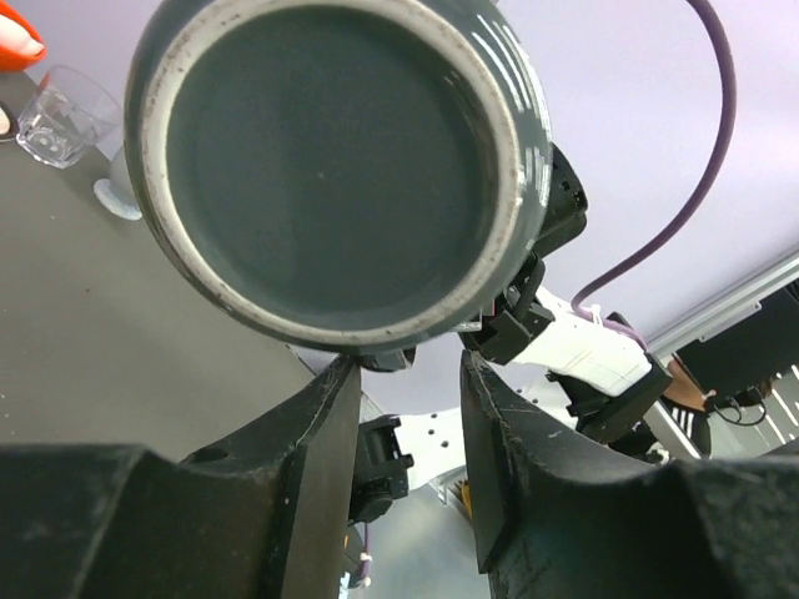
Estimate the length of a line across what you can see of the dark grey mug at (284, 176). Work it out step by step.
Real span ≈ 8.1 cm
Endpoints: (131, 176), (549, 176)
Span in pixels = 549 - 131 = 418 px
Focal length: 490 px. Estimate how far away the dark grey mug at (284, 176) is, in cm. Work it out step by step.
Distance = focal length · real span / span in pixels = 490 · 8.1 / 418 = 9.5 cm
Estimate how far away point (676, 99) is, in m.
0.659
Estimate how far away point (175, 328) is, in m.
0.578
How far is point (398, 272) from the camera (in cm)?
10.4
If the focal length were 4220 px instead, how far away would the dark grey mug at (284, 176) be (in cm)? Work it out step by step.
Distance = focal length · real span / span in pixels = 4220 · 8.1 / 418 = 81.8 cm
